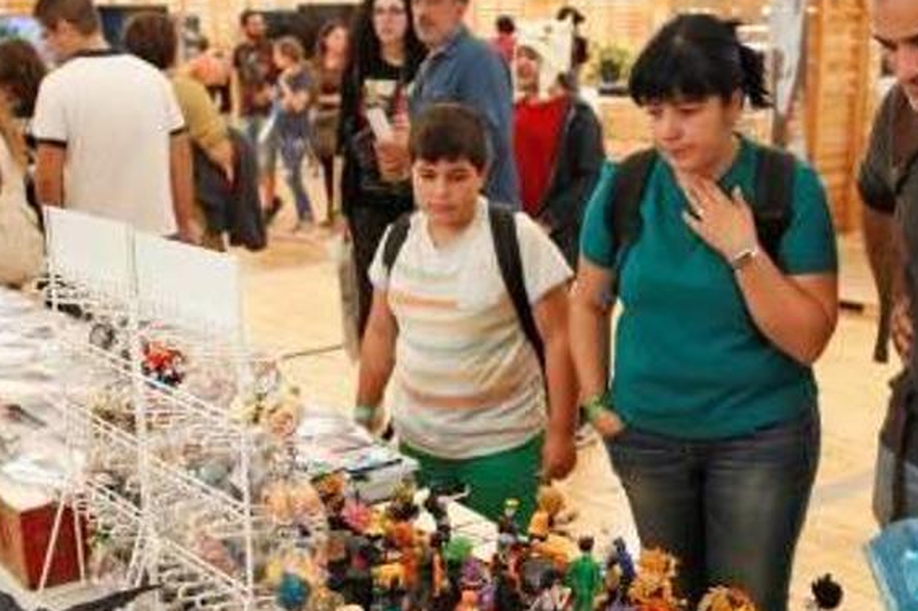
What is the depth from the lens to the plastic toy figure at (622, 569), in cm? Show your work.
Edges: (619, 537), (622, 602)
Actual span parallel to the image plane ≈ 8.2 cm
Apparent span = √((622 - 619)² + (602 - 537)²) = 65 px
Focal length ≈ 1260 px
Depth = focal length × actual span / apparent span = 1260 × 8.2 / 65 = 159.0 cm
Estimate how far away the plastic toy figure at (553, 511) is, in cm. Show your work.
Edges: (555, 484), (538, 538)
Actual span parallel to the image plane ≈ 8.0 cm
Apparent span = √((555 - 538)² + (538 - 484)²) = 57 px
Depth = focal length × actual span / apparent span = 1260 × 8.0 / 57 = 176.8 cm
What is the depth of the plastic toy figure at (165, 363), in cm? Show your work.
Edges: (163, 341), (163, 384)
Actual span parallel to the image plane ≈ 6.1 cm
Apparent span = 384 - 341 = 43 px
Depth = focal length × actual span / apparent span = 1260 × 6.1 / 43 = 178.7 cm
